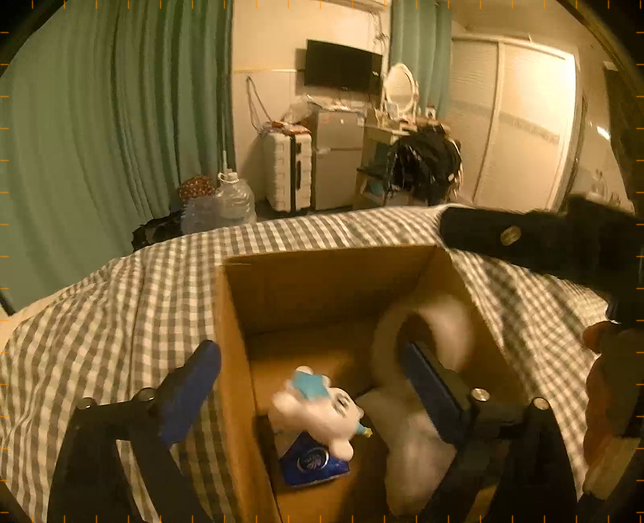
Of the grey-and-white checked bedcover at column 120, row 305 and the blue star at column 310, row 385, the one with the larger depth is the grey-and-white checked bedcover.
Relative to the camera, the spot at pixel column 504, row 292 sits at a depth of 10.7 in.
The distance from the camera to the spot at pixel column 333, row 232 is 14.9 in.
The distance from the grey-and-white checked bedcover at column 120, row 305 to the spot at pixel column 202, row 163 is 78.0 in.
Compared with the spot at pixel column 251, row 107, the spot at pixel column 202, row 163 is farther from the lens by 9.4 in.
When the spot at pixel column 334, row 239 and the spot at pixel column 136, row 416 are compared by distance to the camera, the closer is the spot at pixel column 136, row 416.
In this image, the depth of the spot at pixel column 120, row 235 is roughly 49.3 in.
